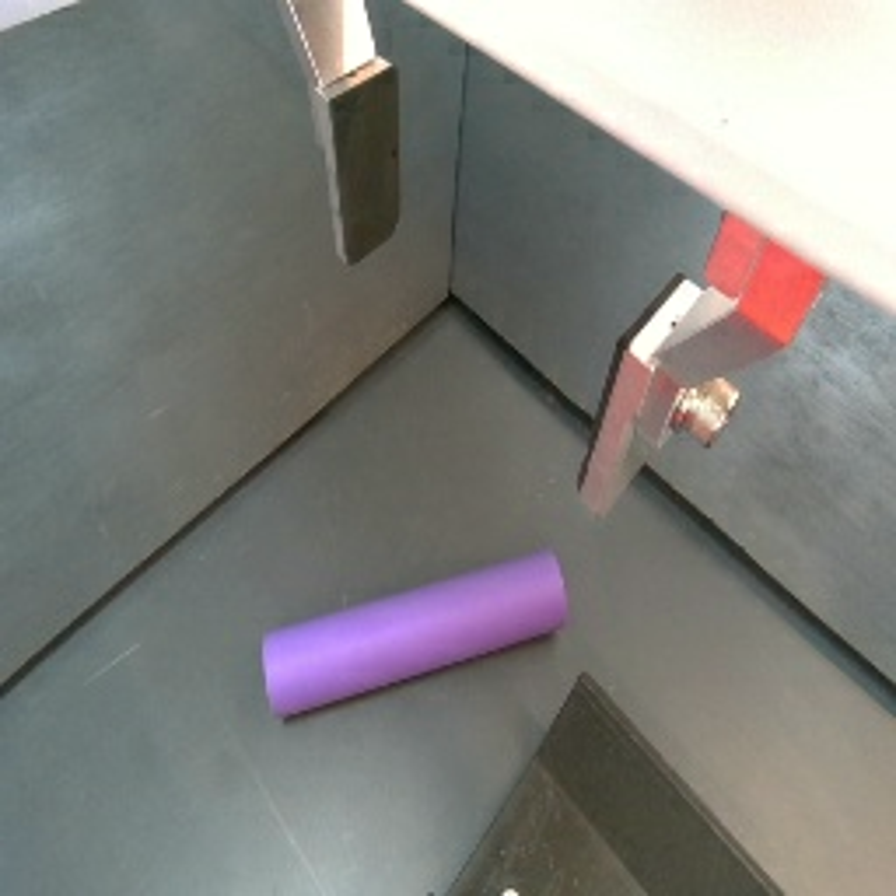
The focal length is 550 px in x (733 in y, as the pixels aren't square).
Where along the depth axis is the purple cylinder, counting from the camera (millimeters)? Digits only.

268

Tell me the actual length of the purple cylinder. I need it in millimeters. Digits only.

149

